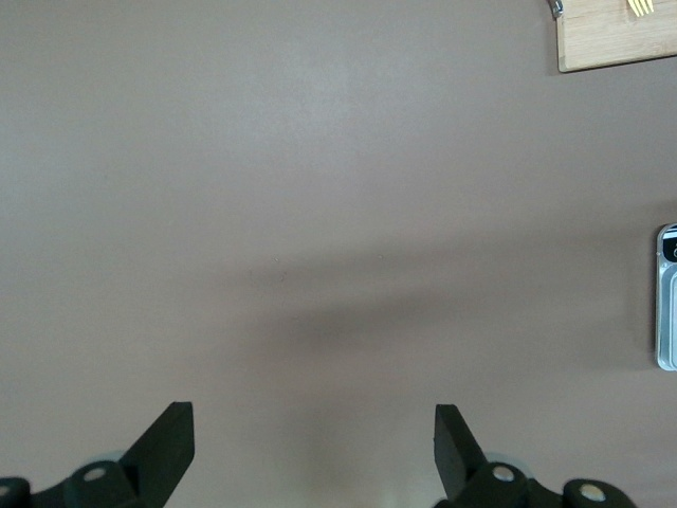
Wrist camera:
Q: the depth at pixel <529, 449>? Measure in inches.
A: approx. 23.5 in
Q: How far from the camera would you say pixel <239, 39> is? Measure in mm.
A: approx. 473 mm
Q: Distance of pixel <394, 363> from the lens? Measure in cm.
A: approx. 56.5 cm
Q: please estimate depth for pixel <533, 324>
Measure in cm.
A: approx. 55.3 cm
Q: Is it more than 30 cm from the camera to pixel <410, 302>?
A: yes
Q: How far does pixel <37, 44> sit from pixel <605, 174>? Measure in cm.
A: approx. 70.0 cm
